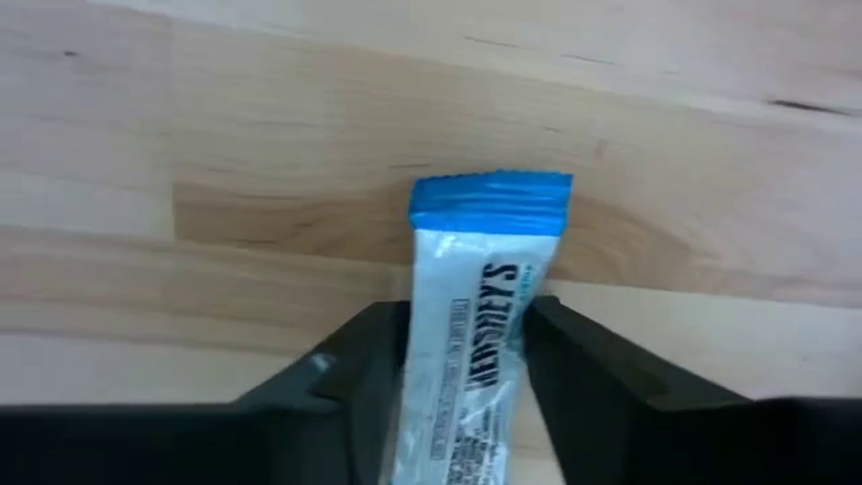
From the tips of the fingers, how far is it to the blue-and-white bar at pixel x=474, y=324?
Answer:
around 2.3 cm
